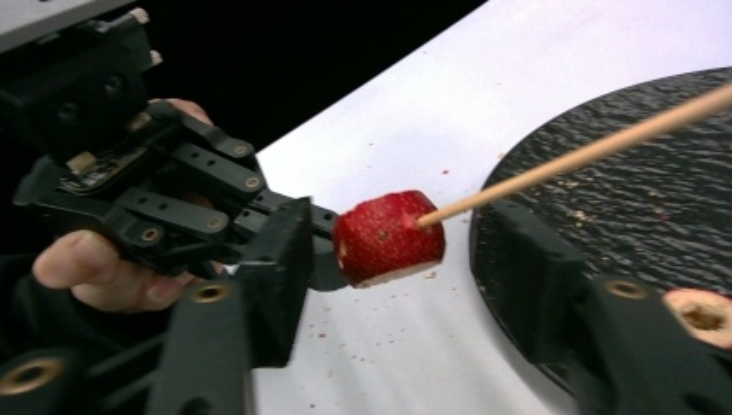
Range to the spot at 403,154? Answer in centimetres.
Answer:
34.6 centimetres.
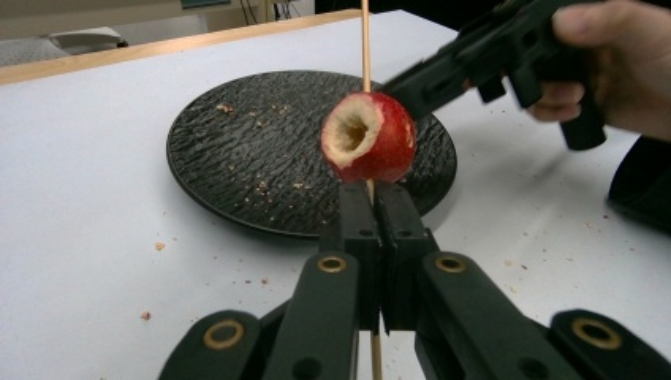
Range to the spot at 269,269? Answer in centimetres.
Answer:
19.2 centimetres.
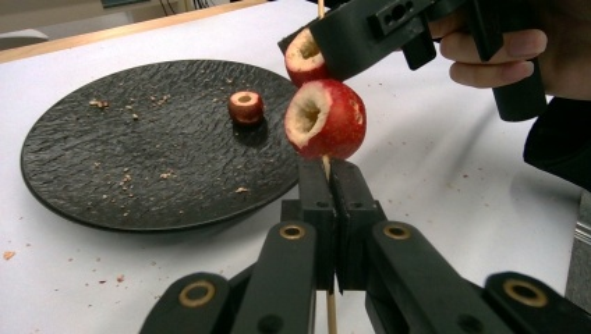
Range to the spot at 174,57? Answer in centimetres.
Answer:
35.3 centimetres.
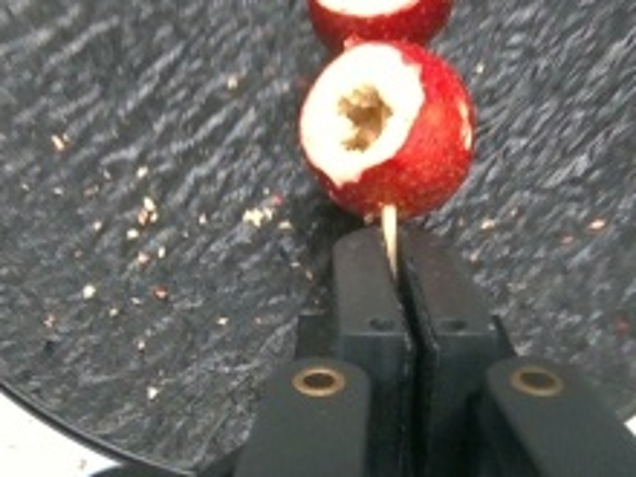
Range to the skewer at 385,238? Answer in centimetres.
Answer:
10.6 centimetres.
